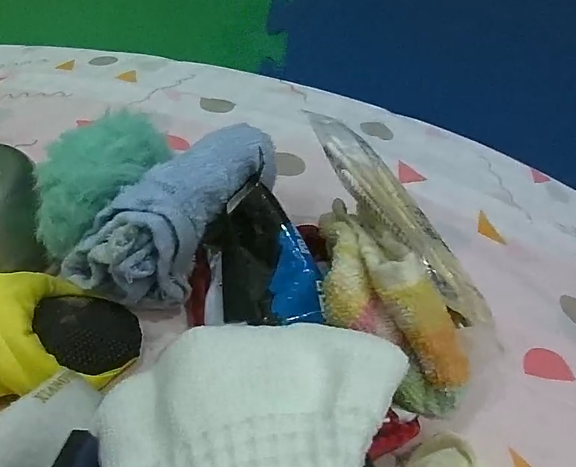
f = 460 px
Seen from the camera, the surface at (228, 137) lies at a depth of 21.8 cm.
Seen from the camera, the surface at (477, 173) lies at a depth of 37.6 cm.
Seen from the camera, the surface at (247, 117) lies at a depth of 36.7 cm.
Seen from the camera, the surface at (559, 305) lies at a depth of 25.9 cm.
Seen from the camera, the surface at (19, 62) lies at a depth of 43.7 cm.
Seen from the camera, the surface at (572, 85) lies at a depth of 37.2 cm.
